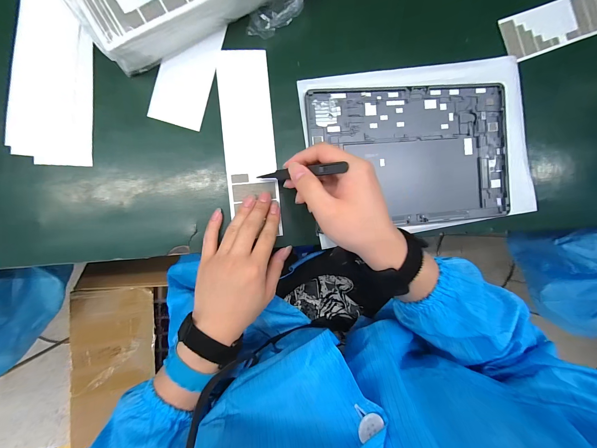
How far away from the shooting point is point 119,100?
0.282 m

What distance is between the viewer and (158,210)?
0.951 feet

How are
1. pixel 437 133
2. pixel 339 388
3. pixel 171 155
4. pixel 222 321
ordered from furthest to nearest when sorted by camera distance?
pixel 437 133 > pixel 171 155 > pixel 222 321 > pixel 339 388

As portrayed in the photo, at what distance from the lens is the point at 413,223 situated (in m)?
0.320

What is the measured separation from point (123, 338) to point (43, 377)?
524 millimetres

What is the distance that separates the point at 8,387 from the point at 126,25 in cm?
135.3

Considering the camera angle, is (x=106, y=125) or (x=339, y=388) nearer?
(x=339, y=388)

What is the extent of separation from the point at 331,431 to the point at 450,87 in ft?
1.276

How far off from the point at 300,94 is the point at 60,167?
0.904 ft

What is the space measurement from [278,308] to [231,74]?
1.043ft

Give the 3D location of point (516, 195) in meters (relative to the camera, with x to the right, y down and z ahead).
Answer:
(0.280, -0.037, 0.329)

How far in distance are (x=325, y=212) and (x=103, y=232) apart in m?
0.247

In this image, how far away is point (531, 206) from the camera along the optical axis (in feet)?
1.089

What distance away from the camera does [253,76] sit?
29.9 cm

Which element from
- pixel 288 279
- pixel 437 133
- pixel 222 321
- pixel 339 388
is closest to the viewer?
pixel 339 388

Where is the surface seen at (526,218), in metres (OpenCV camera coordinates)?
(0.611, -0.014, 0.687)

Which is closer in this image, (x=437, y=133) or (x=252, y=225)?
(x=252, y=225)

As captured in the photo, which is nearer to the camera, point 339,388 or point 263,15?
point 339,388

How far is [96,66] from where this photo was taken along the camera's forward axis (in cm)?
27.7

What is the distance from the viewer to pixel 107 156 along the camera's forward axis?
0.284 meters

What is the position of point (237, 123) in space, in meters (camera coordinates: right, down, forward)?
(-0.071, -0.116, 0.297)

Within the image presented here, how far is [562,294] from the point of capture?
63.5cm

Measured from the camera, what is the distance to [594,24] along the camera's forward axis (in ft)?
1.146
